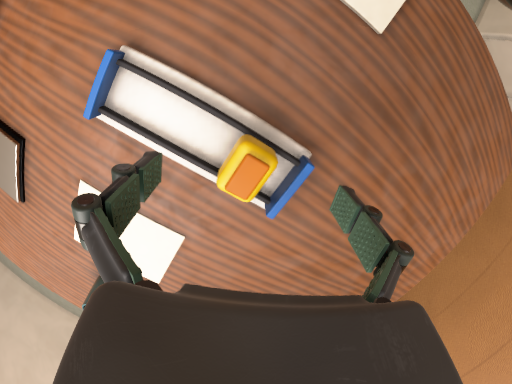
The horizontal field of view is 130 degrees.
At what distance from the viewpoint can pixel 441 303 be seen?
0.961 m

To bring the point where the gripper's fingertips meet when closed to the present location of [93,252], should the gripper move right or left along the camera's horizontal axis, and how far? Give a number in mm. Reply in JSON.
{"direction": "left", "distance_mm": 62}

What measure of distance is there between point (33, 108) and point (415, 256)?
682 mm

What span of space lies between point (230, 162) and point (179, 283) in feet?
0.847

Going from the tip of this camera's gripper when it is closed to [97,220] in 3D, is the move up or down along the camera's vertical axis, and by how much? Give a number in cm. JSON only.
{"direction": "down", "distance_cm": 1.9}

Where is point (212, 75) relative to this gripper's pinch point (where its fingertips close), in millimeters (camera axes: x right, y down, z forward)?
(-40, -108, 30)

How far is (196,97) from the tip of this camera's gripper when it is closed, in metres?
0.102

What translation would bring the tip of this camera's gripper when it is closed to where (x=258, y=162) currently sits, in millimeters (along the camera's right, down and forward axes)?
(5, -17, 16)

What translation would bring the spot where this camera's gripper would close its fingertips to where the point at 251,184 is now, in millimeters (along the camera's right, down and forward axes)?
(-1, 1, 25)

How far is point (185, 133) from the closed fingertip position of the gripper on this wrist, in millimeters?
99

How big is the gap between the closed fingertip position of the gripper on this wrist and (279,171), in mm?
81

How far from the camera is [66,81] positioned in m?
0.180

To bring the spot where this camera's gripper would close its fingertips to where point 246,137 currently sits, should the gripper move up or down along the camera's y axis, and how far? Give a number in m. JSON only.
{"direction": "up", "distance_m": 0.041}

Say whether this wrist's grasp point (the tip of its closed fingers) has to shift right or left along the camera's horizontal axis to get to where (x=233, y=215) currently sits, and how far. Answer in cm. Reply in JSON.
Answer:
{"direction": "left", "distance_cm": 2.5}

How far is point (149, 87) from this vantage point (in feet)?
0.628

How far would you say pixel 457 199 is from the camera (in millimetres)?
294

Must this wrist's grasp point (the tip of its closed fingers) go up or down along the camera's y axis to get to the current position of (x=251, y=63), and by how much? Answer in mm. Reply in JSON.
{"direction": "up", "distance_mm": 118}

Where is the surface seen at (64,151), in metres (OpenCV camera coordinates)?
(-0.255, -0.054, 0.223)

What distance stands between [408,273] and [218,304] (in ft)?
1.617

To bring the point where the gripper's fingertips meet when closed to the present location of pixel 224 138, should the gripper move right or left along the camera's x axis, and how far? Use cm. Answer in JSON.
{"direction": "left", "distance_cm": 2.9}
